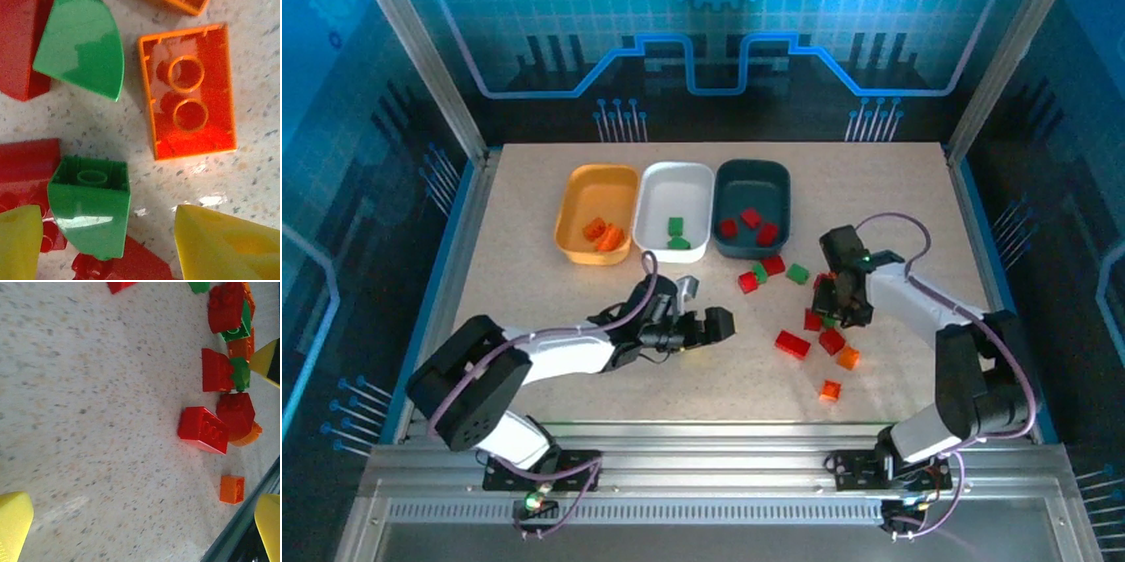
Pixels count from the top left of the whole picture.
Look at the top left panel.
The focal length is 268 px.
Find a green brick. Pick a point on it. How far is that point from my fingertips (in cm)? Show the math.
Where the fingertips would meet: at (107, 218), depth ~ 9.3 cm
Green brick: at (89, 208), depth ~ 10.1 cm
Ahead = object depth - fingertip depth = 10.1 - 9.3 = 0.8 cm
Right of the fingertips ~ -0.7 cm
Down from the fingertips ~ -0.1 cm
Distance = sqrt(ahead**2 + right**2 + down**2) = sqrt(0.8**2 + (-0.7)**2 + (-0.1)**2) = 1.1 cm
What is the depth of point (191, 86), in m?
0.099
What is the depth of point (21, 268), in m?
0.073
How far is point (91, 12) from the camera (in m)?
0.087
